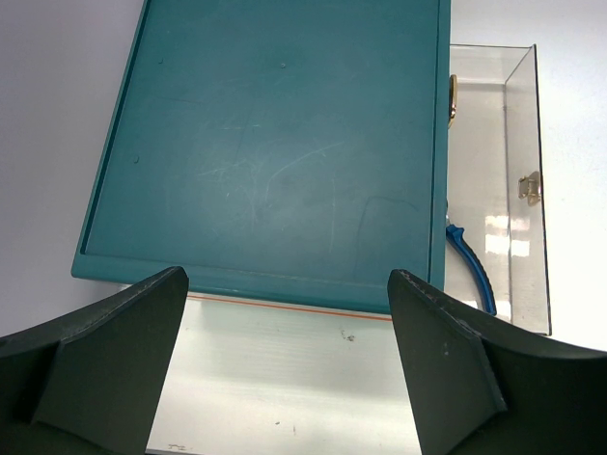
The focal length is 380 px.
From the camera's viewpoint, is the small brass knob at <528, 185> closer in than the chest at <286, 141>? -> no
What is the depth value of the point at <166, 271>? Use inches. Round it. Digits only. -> 5
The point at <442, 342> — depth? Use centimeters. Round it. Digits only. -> 10
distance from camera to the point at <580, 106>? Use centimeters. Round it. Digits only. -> 47
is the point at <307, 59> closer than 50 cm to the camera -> yes
